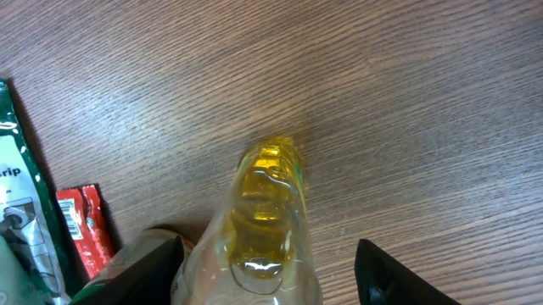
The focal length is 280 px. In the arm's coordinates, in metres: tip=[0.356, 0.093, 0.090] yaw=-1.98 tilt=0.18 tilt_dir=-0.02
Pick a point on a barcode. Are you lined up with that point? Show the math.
Barcode: at (66, 203)
Going straight down, the gripper lands at: (279, 164)
Gap right in the picture: about -0.163 m
Gap up in the picture: about -0.035 m
Picture right, in the arm's axes = (cos(yaw), sin(yaw)) = (cos(-1.98), sin(-1.98)) = (-0.398, -0.917)
Picture up, in the arm's axes = (-sin(yaw), cos(yaw)) = (0.917, -0.398)
Move = gap right * picture right + gap up * picture up = -0.163 * (-0.398, -0.917) + (-0.035) * (0.917, -0.398) = (0.033, 0.163) m
New position = tip + move = (0.356, 0.093) + (0.033, 0.163) = (0.389, 0.256) m
Length of the move = sqrt(0.033^2 + 0.163^2) = 0.166 m
Lined up (within 0.02 m)? 0.166 >= 0.02, so no
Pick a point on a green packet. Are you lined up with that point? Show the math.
Green packet: at (29, 217)
Going straight down, the gripper lands at: (279, 164)
Gap right in the picture: about -0.190 m
Gap up in the picture: about -0.044 m
Picture right, in the arm's axes = (cos(yaw), sin(yaw)) = (cos(-1.98), sin(-1.98)) = (-0.398, -0.917)
Picture up, in the arm's axes = (-sin(yaw), cos(yaw)) = (0.917, -0.398)
Move = gap right * picture right + gap up * picture up = -0.190 * (-0.398, -0.917) + (-0.044) * (0.917, -0.398) = (0.035, 0.192) m
New position = tip + move = (0.356, 0.093) + (0.035, 0.192) = (0.391, 0.285) m
Length of the move = sqrt(0.035^2 + 0.192^2) = 0.195 m
Lined up (within 0.02 m)? 0.195 >= 0.02, so no
